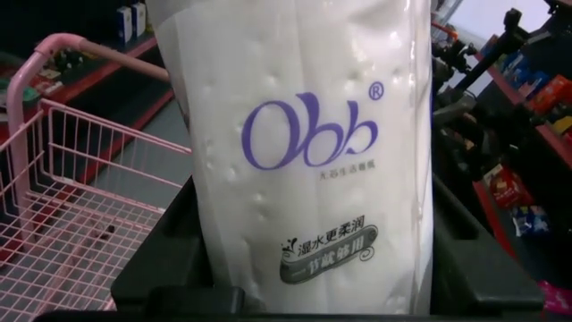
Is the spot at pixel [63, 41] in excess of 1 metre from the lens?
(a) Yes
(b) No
b
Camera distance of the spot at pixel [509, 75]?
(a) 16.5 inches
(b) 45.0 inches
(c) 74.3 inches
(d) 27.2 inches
c
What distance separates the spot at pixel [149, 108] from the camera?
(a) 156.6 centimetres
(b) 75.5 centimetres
a
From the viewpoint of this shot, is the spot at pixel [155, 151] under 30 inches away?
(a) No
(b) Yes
a
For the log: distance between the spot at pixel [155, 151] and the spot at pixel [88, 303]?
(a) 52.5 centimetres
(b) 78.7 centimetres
b
